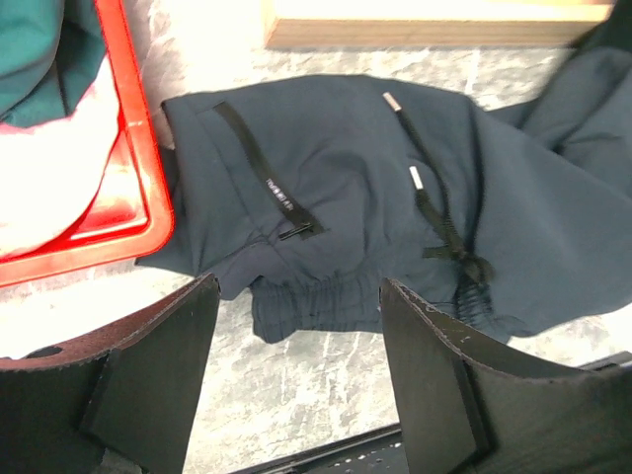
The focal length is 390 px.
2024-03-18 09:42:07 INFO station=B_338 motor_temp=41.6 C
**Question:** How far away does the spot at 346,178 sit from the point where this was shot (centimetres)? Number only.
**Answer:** 28.3

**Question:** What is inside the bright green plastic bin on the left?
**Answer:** The plastic bin on the left is red, not green, and it holds pieces of cloth.

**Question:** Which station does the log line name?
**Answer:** The log line names station B_338.

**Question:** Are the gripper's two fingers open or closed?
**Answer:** open, with a gap between

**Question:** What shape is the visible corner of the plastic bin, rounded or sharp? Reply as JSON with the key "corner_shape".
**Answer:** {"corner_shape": "rounded"}

